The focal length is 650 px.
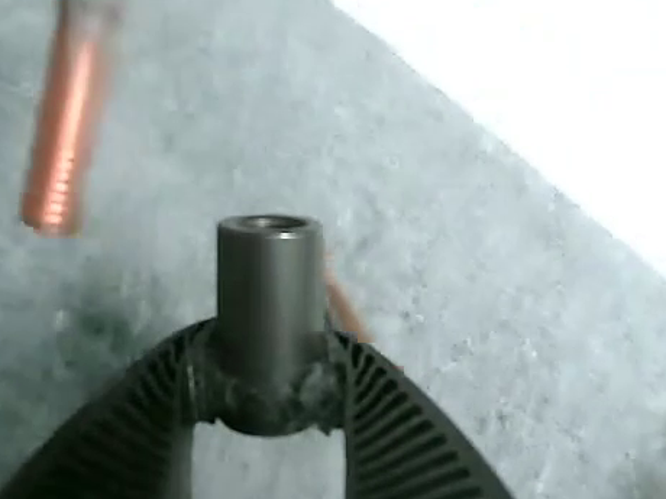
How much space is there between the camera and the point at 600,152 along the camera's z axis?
409 mm

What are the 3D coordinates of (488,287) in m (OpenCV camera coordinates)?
(0.072, 0.017, 0.310)

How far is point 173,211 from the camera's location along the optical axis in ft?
0.763

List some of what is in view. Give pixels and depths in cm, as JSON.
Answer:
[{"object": "dark sleeve", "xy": [270, 288], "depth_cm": 10.1}]

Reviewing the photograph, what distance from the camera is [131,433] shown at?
0.300 ft

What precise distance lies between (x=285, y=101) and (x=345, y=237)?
88 mm

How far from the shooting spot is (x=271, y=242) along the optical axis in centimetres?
9.9

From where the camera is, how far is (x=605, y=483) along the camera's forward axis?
10.38 inches

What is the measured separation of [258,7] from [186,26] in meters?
0.069

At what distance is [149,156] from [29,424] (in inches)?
4.51

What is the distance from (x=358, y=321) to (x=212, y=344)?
0.138 metres

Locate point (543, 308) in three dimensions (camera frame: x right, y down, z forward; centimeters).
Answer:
(10.2, 2.8, 32.4)

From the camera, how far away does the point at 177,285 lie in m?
0.212

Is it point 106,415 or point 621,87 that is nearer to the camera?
point 106,415

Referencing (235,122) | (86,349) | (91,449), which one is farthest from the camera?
(235,122)

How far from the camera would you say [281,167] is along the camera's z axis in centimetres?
28.5

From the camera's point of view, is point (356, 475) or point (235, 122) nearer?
point (356, 475)

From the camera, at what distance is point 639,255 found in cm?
42.3
